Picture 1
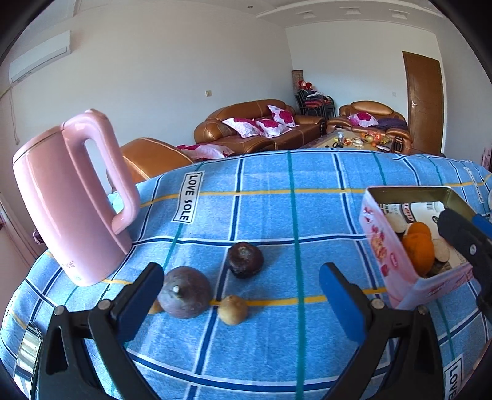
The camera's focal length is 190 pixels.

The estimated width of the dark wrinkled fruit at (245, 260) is 0.036 meters.
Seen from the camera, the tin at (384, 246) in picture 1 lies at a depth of 0.145 meters.
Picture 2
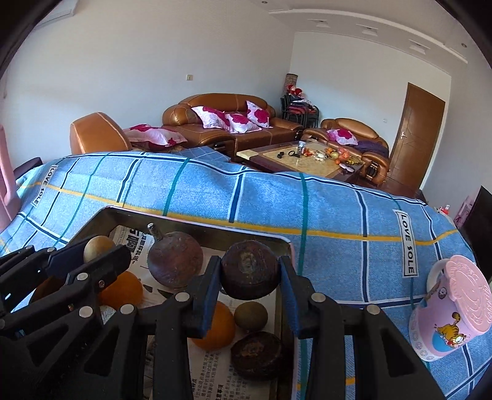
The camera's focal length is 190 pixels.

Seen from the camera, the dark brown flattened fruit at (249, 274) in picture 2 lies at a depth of 0.104 meters.
